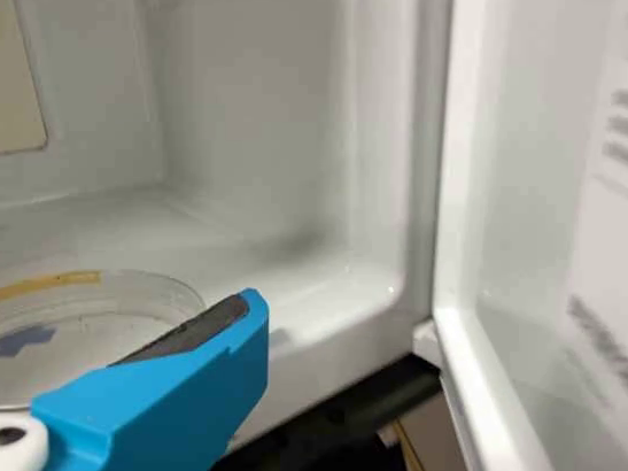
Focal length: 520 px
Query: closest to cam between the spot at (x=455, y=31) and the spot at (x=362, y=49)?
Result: The spot at (x=455, y=31).
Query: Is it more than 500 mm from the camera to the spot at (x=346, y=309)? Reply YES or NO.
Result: NO.
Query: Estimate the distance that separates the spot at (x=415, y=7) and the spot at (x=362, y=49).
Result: Around 29 mm.
